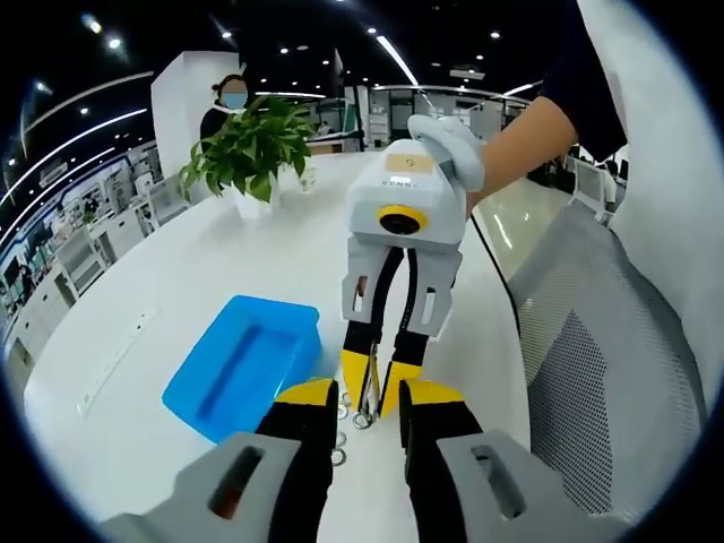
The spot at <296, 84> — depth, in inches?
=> Its depth is about 153.4 in.
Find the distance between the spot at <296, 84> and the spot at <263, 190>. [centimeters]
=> It comes to 534.9 cm.
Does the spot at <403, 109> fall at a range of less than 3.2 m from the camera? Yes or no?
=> No
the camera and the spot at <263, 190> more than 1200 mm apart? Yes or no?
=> No
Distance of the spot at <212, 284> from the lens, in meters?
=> It's 0.377 m away.
